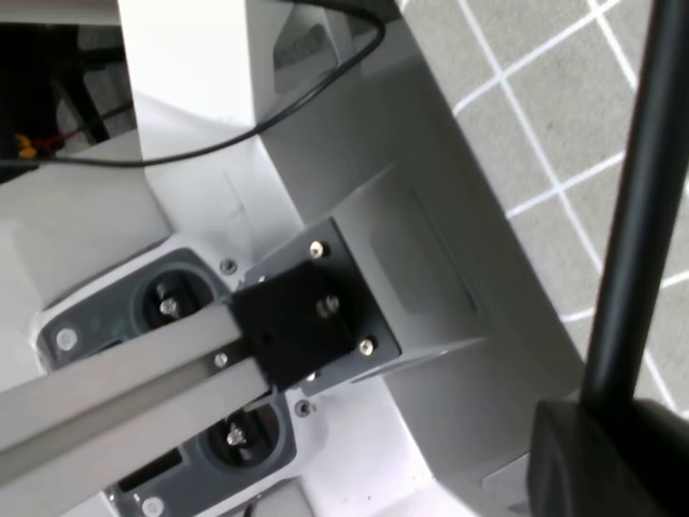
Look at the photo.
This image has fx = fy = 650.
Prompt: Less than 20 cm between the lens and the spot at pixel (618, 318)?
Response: Yes

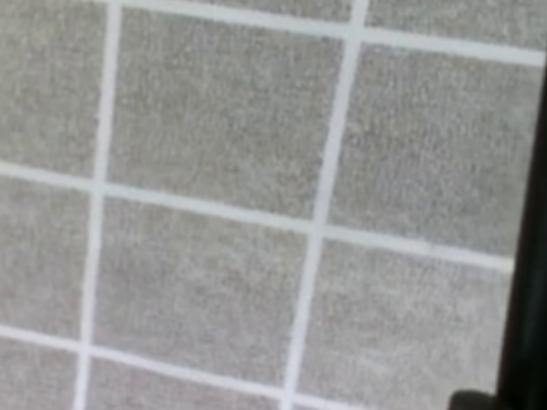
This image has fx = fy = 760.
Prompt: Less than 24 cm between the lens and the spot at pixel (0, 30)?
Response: Yes

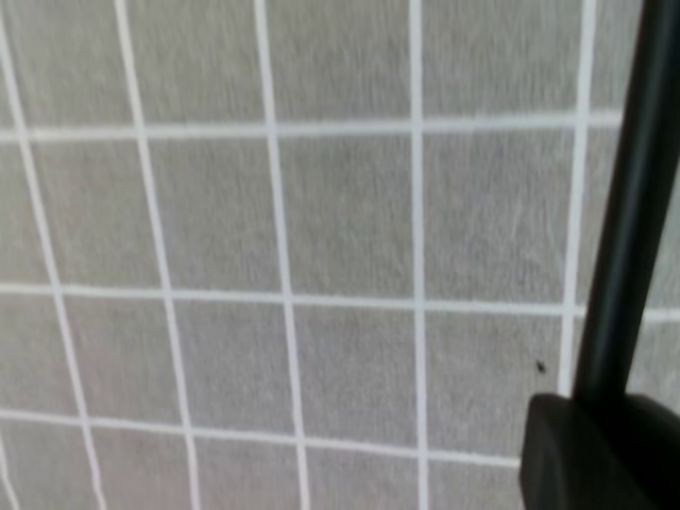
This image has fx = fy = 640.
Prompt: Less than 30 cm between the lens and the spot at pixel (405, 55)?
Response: Yes

